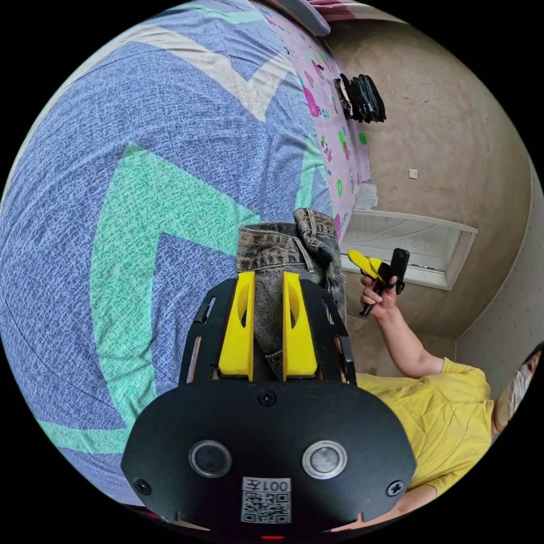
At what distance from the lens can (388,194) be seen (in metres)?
1.331

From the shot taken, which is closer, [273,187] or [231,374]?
[231,374]

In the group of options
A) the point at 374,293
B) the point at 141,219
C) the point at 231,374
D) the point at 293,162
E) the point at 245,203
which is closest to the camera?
the point at 231,374

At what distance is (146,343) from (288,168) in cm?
30.4

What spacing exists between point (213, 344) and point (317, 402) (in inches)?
2.11

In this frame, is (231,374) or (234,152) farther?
(234,152)

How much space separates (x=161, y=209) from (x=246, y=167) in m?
0.115

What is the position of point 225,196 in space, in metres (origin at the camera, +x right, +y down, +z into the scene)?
(-0.054, -0.085, 0.157)

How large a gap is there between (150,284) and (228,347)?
9.7 cm

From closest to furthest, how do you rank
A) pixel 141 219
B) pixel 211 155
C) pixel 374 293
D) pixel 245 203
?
1. pixel 141 219
2. pixel 211 155
3. pixel 245 203
4. pixel 374 293

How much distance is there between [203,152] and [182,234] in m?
0.088

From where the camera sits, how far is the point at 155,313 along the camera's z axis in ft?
0.382

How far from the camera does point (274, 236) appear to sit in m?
0.209

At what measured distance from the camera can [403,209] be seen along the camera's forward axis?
4.322 ft

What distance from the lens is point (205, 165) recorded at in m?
0.129

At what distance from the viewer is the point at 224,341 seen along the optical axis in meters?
0.074

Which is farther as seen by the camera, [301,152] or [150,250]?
[301,152]

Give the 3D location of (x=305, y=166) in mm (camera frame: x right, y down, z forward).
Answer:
(61, -219, 274)

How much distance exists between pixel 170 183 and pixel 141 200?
30 millimetres

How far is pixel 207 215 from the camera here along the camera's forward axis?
0.475 ft

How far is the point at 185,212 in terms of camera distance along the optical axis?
126 millimetres

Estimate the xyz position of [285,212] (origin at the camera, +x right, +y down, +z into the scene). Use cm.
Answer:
(1.7, -10.0, 24.4)

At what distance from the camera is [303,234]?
24.9 centimetres
